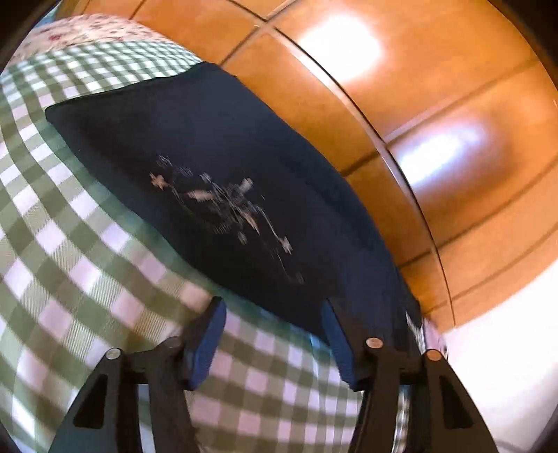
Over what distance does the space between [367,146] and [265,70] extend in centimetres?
28.4

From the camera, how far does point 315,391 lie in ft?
0.442

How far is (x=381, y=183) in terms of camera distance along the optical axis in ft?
1.545

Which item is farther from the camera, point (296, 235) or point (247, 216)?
point (296, 235)

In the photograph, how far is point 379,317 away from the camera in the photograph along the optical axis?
0.874ft

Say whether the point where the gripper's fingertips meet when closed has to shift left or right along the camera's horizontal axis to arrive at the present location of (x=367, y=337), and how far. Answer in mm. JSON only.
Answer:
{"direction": "right", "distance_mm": 40}

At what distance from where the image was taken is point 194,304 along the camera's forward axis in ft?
0.372

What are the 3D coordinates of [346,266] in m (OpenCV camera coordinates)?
(0.088, 0.030, 0.250)

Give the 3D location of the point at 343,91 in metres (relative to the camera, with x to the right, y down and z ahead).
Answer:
(0.146, -0.317, 0.352)

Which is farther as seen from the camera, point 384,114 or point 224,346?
point 384,114

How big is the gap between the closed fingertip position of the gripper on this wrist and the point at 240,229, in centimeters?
5.6

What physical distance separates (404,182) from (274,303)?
0.490 meters

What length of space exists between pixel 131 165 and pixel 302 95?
1.329 ft

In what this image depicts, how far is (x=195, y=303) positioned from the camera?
114 mm

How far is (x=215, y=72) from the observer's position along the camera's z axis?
0.709ft

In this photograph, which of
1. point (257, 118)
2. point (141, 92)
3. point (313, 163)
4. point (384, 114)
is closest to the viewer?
point (141, 92)

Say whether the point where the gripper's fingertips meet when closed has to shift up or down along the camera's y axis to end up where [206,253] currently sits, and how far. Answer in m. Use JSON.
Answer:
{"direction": "up", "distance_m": 0.028}

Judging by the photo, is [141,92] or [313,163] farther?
[313,163]

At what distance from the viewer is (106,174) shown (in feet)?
0.310

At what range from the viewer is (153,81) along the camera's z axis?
0.156m

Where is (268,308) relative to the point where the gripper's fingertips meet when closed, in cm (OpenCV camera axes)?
(-0.3, 1.1, 1.2)

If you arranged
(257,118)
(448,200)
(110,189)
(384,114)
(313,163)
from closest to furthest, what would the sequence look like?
(110,189), (257,118), (313,163), (384,114), (448,200)

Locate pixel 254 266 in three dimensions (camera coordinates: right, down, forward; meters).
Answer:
(-0.014, 0.017, 0.148)

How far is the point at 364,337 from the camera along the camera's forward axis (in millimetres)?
79

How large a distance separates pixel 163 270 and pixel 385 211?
1.818ft

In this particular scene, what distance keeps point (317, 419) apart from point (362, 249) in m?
0.252

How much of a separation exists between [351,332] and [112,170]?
0.156 metres
